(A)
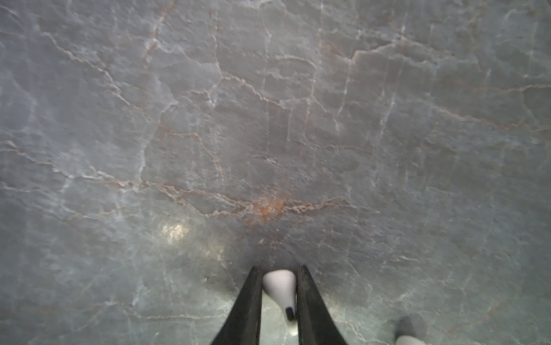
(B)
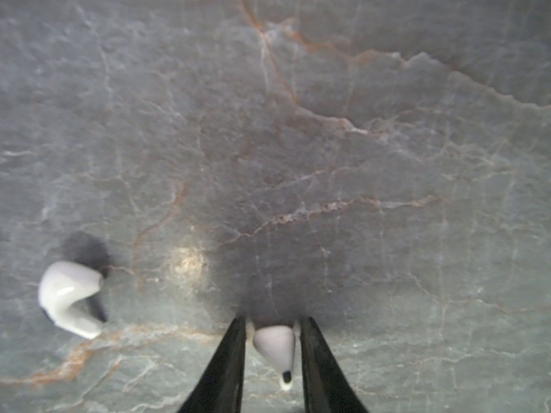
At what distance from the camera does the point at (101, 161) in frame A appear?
Roughly 9.3 cm.

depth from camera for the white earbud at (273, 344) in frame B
9.3 cm.

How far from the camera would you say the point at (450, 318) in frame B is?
About 9.9 cm.

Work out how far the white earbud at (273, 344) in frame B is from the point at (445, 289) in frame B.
~7.2 cm

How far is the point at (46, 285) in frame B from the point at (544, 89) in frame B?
Roughly 17.0 cm in a straight line.

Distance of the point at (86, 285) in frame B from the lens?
Its depth is about 7.9 cm.

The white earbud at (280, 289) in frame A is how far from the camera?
9.3 cm from the camera.

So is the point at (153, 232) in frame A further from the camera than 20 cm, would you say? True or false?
false

